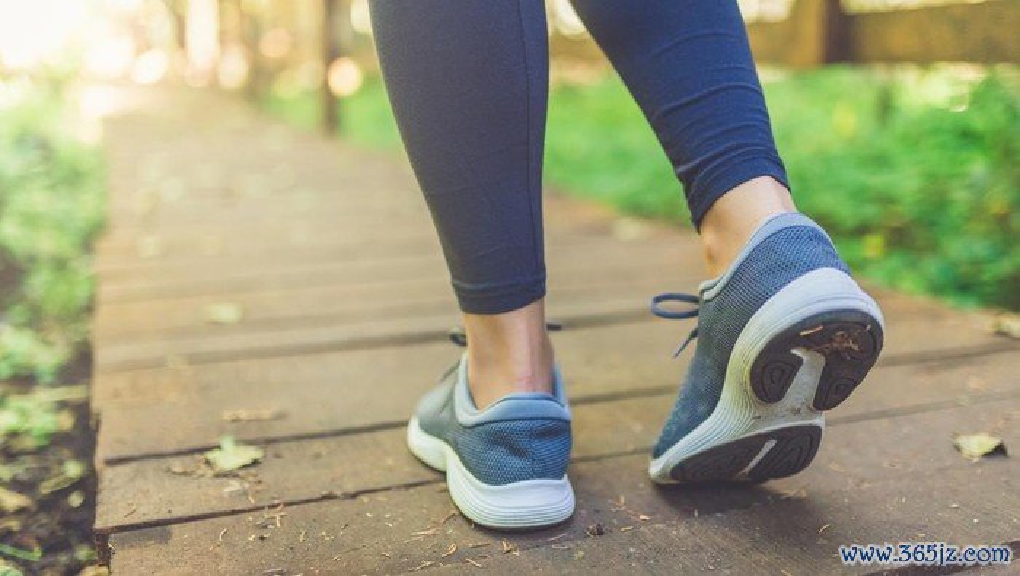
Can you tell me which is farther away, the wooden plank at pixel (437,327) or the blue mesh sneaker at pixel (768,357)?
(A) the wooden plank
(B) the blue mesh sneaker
(A) the wooden plank
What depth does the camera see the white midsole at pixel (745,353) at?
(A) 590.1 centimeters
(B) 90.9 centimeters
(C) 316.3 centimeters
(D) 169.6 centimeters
(B) 90.9 centimeters
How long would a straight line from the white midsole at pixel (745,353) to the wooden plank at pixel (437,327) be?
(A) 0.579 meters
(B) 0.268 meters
(A) 0.579 meters
